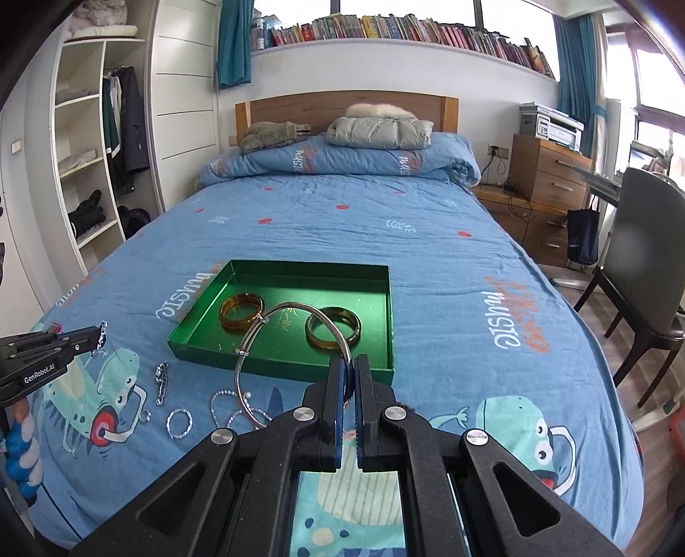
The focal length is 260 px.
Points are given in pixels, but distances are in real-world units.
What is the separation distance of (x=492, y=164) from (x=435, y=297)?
168.7 cm

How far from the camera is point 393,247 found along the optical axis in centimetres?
59.6

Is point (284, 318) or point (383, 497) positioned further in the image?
point (284, 318)

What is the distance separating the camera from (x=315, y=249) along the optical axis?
1.855 ft

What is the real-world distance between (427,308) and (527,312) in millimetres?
193

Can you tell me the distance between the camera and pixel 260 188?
108.1 cm

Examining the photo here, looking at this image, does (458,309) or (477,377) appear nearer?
(477,377)

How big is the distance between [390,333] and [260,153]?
1.348m

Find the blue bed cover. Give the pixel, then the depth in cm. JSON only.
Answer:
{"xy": [449, 239], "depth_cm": 63.9}

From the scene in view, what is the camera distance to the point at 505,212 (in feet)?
4.447

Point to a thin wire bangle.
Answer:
[256, 342]

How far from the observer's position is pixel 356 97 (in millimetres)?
1394

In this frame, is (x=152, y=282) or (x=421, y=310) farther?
(x=152, y=282)

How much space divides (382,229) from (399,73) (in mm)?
1451

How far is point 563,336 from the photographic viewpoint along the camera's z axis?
13.39 inches

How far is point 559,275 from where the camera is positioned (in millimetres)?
1403

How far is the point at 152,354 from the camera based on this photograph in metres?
0.318

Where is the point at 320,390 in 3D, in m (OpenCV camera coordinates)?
(-0.011, 0.037, 0.096)

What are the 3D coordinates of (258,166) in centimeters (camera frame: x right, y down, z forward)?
(-49.8, -69.1, 127.7)
